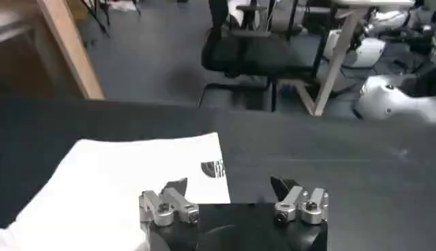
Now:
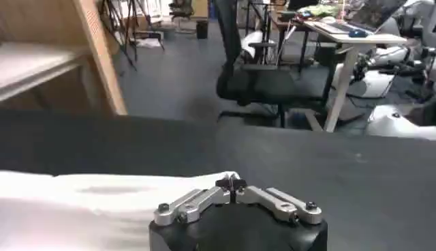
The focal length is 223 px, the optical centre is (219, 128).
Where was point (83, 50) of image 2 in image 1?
[32, 10]
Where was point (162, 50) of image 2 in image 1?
[138, 14]
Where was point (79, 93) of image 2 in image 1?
[36, 65]
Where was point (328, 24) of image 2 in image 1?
out of view
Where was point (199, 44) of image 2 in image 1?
[179, 7]
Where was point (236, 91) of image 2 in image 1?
[224, 61]
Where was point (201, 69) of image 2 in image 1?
[182, 36]
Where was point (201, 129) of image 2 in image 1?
[189, 121]
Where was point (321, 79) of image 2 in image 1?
[311, 47]
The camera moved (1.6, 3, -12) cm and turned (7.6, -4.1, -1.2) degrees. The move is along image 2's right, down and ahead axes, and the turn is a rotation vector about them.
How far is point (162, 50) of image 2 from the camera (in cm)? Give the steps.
Same point in image 1: (138, 14)
Lens distortion: small
With the camera's turn undone = (138, 14) rotated by (-7.6, 4.1, 1.2) degrees = (161, 50)
Parallax in x = 161 - 162 = -1 px, too small to triangulate
Estimated depth ≈ 414.9 cm
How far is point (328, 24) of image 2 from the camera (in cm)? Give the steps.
Same point in image 1: out of view, so can't triangulate
Estimated depth ≈ 149.4 cm
